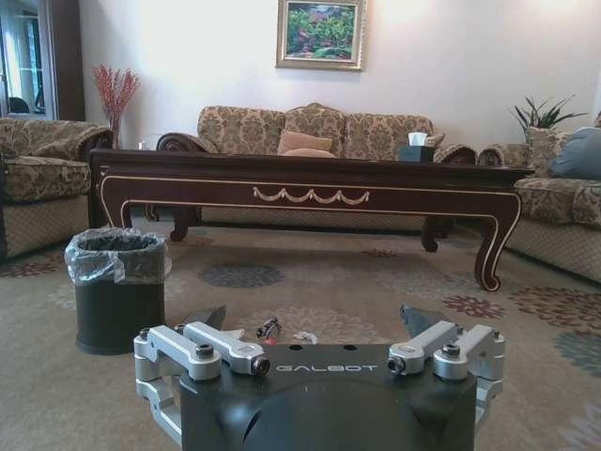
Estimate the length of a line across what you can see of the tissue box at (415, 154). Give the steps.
True size ≈ 16.4 cm
Opposite edges: (398, 154), (433, 154)
Size in pixels = 433 - 398 = 35 px
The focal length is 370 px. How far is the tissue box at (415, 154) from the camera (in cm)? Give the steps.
Distance from the camera = focal length * true size / size in pixels = 370 * 16.4 / 35 = 173.4 cm
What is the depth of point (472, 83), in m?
3.36
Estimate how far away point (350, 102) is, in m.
3.41
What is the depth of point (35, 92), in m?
3.23
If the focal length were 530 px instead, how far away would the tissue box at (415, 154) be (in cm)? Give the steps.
Distance from the camera = focal length * true size / size in pixels = 530 * 16.4 / 35 = 248.3 cm
